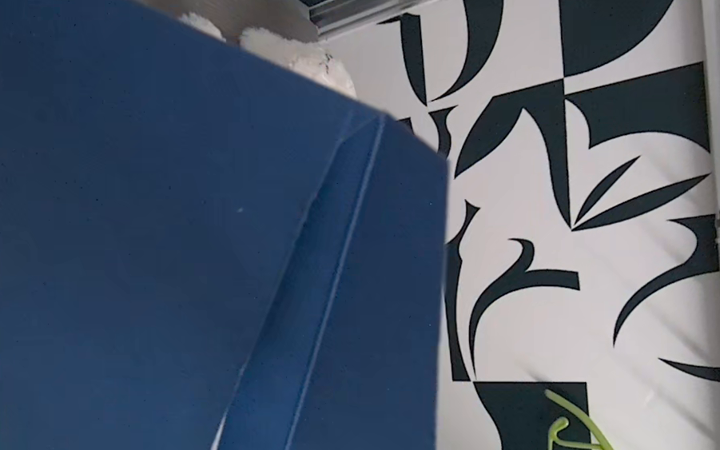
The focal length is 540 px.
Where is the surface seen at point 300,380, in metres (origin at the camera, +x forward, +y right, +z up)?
(0.130, -0.015, -0.037)

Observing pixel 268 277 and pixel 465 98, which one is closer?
pixel 268 277

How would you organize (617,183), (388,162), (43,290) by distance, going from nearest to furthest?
(388,162) < (43,290) < (617,183)

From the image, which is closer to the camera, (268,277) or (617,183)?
(268,277)

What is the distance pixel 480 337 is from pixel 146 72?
0.615 metres

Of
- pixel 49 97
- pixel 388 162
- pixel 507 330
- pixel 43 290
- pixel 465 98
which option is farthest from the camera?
pixel 465 98

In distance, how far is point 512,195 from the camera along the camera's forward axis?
26.56 inches

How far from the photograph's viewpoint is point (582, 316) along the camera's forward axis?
62.3cm

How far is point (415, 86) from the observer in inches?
29.41

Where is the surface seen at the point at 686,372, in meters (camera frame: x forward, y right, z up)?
(0.569, 0.351, -0.150)

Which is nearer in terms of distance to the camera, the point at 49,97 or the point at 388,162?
the point at 388,162

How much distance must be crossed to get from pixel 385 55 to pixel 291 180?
2.268 feet

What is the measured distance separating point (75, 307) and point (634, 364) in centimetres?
60.2

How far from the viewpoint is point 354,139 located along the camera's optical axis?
0.107 m

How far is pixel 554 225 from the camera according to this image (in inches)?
25.48

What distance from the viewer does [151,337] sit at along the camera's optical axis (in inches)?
5.56

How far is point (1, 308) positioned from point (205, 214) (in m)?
0.093

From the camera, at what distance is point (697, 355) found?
1.855 ft

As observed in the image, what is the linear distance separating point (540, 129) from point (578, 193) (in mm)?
86

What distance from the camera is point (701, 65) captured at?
59.4 cm

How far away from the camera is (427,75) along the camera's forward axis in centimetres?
74.1

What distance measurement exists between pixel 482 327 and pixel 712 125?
0.312 meters

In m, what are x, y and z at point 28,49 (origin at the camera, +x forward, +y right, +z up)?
(0.131, -0.079, 0.038)
